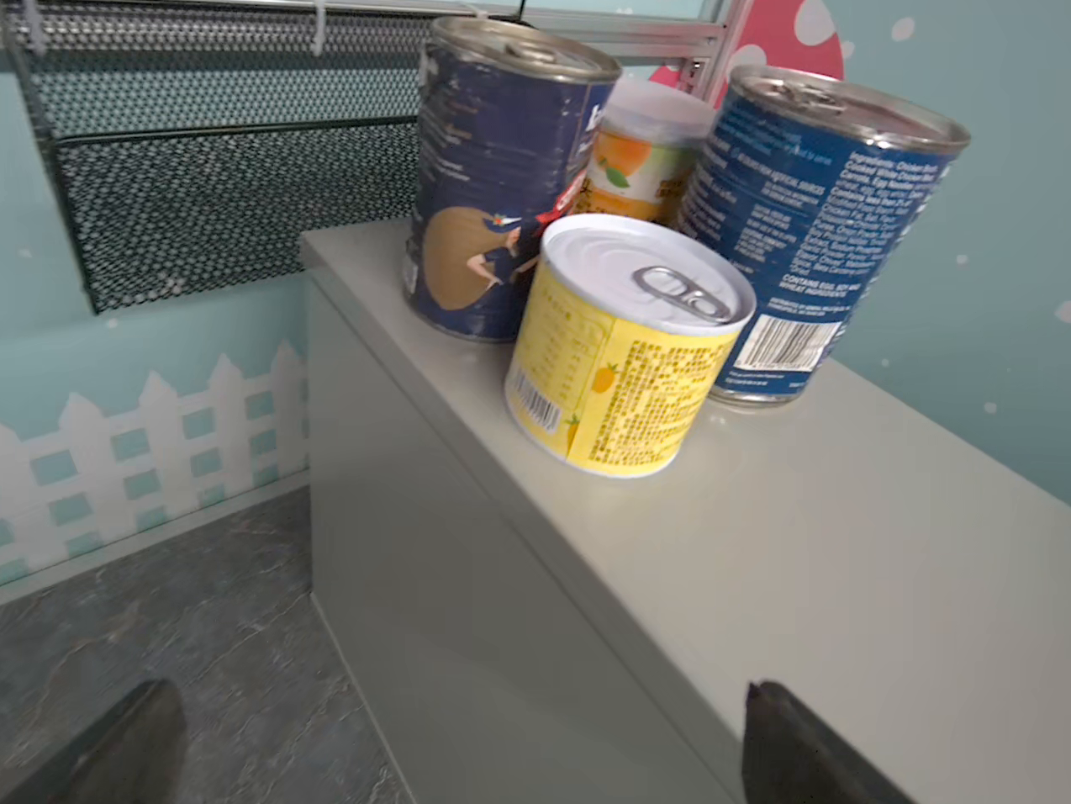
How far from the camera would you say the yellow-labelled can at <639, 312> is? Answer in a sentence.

The z-distance from the camera to the yellow-labelled can at <639, 312> is 17.5 cm.

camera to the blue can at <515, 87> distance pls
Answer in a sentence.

The blue can at <515, 87> has a depth from the camera of 19.6 cm.

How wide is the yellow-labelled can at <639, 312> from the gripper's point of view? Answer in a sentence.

The real width of the yellow-labelled can at <639, 312> is roughly 6.7 cm.

